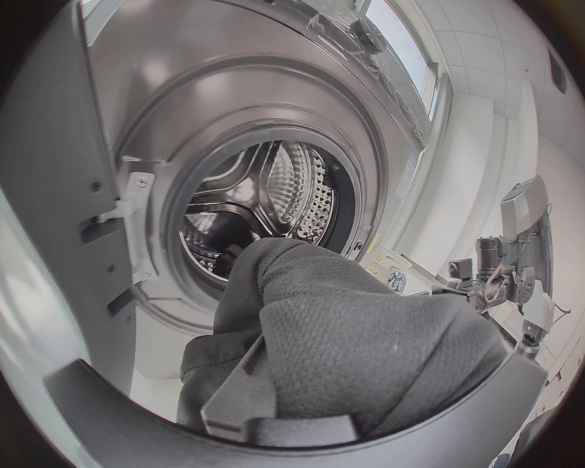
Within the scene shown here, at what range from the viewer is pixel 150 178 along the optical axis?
114 millimetres

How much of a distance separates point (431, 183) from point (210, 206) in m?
2.502

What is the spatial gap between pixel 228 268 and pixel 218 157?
261 millimetres

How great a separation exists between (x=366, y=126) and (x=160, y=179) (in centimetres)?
27.5

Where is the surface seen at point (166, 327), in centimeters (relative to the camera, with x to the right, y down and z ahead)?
(-20.0, 15.1, 18.8)

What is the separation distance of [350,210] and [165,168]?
285 millimetres

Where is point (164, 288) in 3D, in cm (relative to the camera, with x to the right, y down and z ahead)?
(-17.4, 7.6, 17.3)

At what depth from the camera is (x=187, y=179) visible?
130 mm

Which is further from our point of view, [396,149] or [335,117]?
[396,149]

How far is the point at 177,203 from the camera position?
0.135 meters

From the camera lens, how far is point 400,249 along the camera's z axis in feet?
6.426

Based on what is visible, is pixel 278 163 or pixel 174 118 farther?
pixel 278 163

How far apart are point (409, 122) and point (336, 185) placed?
8.04 inches

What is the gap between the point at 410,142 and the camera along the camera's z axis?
0.858ft

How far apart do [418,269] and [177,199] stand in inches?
100.88

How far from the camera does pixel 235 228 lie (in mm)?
497

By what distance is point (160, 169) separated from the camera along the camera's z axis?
4.60 inches

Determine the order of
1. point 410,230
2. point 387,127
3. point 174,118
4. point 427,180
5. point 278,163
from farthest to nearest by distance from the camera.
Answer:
point 410,230, point 427,180, point 278,163, point 387,127, point 174,118

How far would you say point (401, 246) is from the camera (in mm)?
1944

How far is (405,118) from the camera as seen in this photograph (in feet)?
0.708

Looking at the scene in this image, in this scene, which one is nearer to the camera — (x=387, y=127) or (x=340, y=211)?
(x=387, y=127)

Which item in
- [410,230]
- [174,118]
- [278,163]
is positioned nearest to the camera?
[174,118]

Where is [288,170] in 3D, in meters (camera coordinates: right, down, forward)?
(-0.014, -0.206, 0.497)
